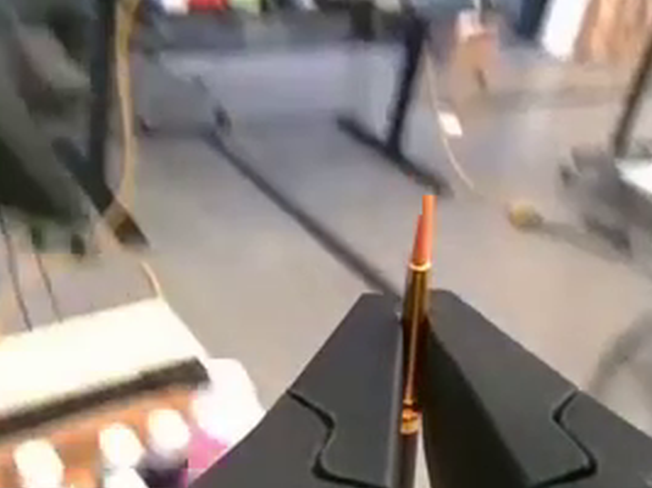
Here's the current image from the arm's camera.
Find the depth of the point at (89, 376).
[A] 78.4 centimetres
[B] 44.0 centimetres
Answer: A
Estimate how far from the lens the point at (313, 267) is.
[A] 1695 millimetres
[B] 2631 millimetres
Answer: B
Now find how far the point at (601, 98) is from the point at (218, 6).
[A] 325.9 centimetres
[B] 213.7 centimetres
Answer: A
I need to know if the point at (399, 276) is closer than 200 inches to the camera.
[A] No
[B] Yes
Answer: B
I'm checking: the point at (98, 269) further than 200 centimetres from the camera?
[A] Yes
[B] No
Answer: A
